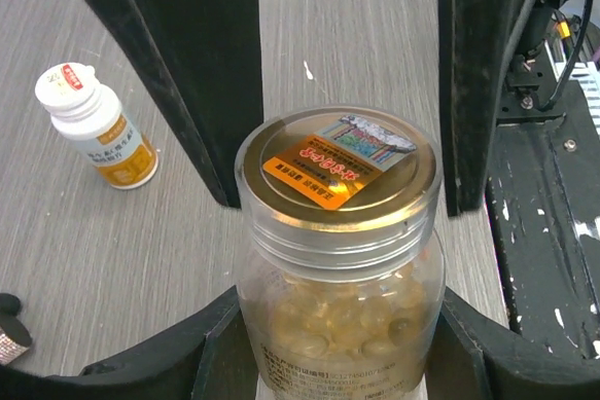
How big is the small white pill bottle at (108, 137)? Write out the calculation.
Physical span ~ 11.0 cm
Endpoints: (49, 69), (146, 181)
Span in the image = sqrt((146 - 49)**2 + (181 - 69)**2) = 148 px
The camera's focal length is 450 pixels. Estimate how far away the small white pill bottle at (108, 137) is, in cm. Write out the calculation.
Distance = focal length * physical span / span in the image = 450 * 11.0 / 148 = 33.4 cm
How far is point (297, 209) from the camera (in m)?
0.08
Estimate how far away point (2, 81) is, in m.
0.46
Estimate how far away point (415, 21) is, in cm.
47.6
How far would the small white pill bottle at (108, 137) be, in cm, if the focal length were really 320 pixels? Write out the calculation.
Distance = focal length * physical span / span in the image = 320 * 11.0 / 148 = 23.8 cm
